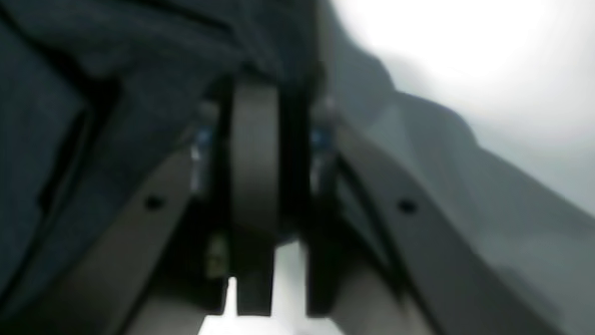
Can you tell if the surface at [130, 320] is more than 16 cm away from the camera? no
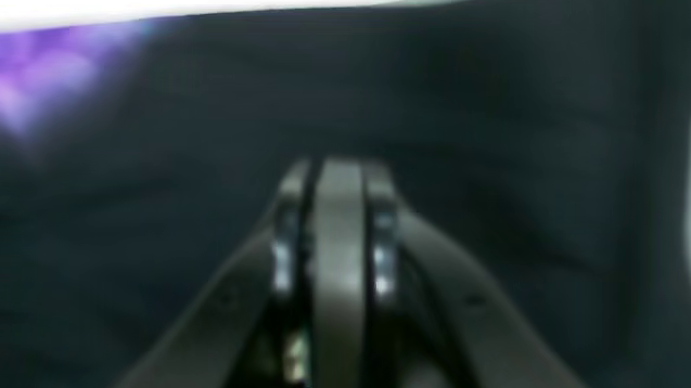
Can you tell if the surface at [619, 202] is more than 7.8 cm away from the camera? yes
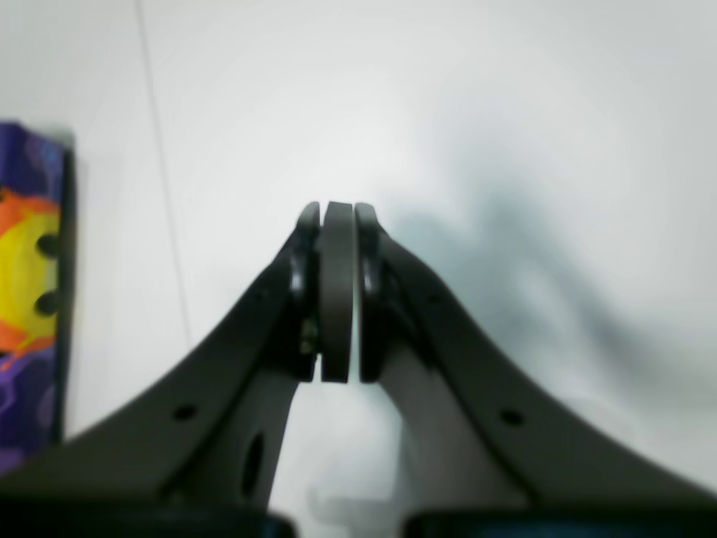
Can you tell if the surface at [588, 170] is more than 8 cm away from the camera? yes
